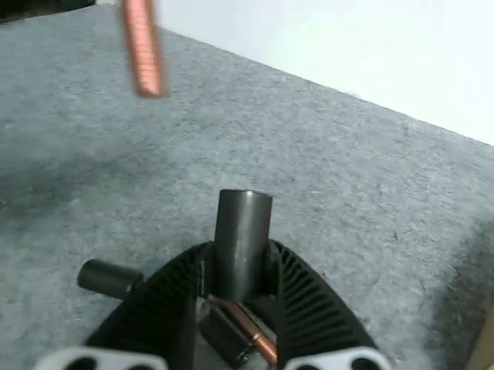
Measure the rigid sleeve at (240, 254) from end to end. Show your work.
True size ~ 3.8 cm
Endpoints: (237, 301), (245, 189)
Size in pixels = sqrt((245 - 237)**2 + (301 - 189)**2) = 112 px
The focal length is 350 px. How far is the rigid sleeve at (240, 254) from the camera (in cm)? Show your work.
Distance from the camera = focal length * true size / size in pixels = 350 * 3.8 / 112 = 11.9 cm
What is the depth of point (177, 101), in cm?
39.8
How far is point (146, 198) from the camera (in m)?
0.27
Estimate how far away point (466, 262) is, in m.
0.26
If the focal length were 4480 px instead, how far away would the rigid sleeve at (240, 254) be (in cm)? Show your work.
Distance from the camera = focal length * true size / size in pixels = 4480 * 3.8 / 112 = 152.0 cm
